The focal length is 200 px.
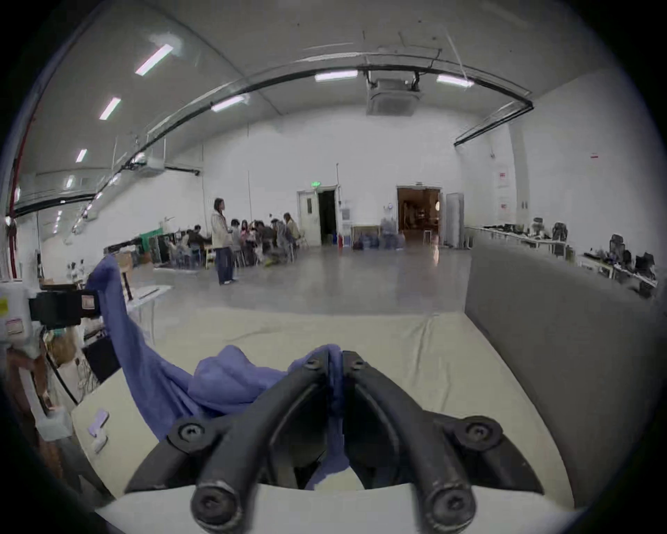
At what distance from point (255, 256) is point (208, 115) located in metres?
5.69

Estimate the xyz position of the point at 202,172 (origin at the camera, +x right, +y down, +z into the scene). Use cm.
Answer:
(-583.4, -420.1, 685.9)

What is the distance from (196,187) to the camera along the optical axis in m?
7.06

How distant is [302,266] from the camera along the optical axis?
15.664ft

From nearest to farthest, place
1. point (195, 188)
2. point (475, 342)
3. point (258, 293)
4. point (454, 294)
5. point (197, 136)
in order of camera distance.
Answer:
1. point (475, 342)
2. point (454, 294)
3. point (258, 293)
4. point (197, 136)
5. point (195, 188)

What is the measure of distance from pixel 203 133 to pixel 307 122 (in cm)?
449.1

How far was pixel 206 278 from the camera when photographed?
4.11 metres

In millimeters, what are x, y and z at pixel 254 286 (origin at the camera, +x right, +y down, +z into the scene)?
(-1463, 367, 3483)

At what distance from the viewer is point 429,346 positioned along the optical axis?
0.86 metres

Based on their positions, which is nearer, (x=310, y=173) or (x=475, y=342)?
(x=475, y=342)

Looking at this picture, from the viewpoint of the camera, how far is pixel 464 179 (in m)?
5.73

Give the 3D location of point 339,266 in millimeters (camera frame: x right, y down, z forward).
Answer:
(153, -26, 4602)

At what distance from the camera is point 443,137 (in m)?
5.43

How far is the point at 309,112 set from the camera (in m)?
5.81

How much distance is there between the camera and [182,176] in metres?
6.98

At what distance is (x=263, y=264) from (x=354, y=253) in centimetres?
262.3

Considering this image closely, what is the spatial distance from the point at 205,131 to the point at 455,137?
32.276 feet

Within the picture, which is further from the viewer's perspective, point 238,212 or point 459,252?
point 238,212

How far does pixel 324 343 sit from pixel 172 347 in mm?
947

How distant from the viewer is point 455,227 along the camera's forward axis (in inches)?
214.99

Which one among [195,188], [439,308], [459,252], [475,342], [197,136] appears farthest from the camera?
[195,188]

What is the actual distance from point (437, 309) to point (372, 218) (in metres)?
4.88
